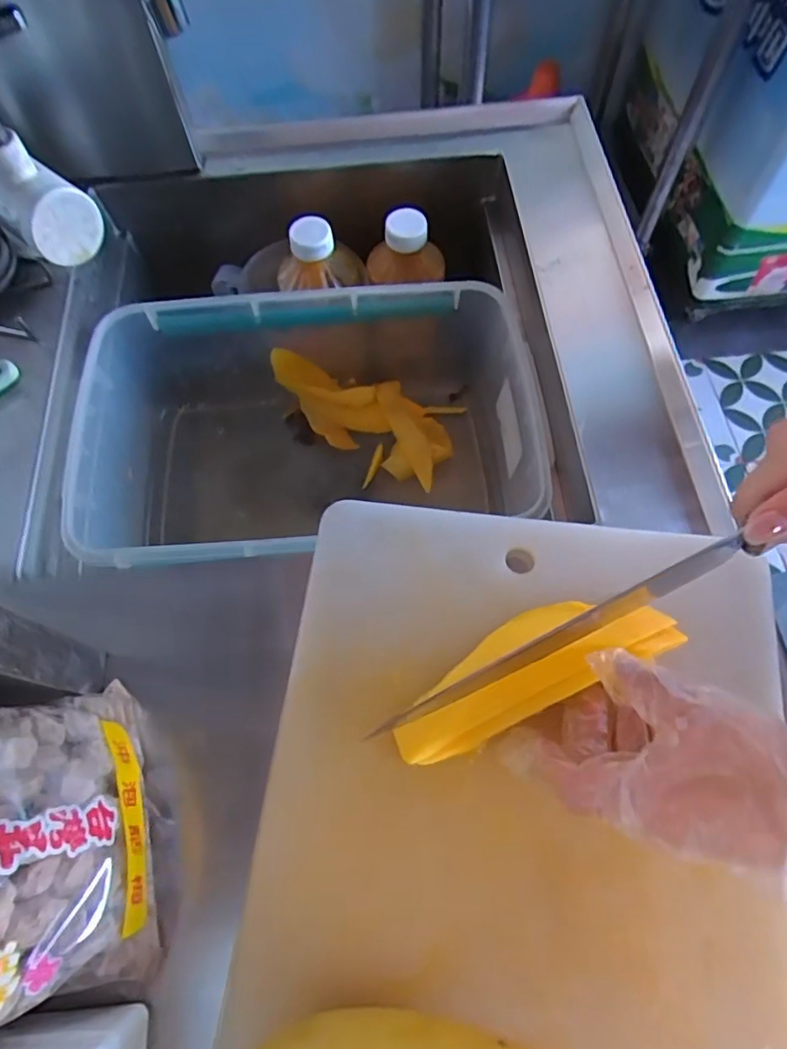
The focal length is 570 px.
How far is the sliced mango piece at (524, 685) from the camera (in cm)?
33.0
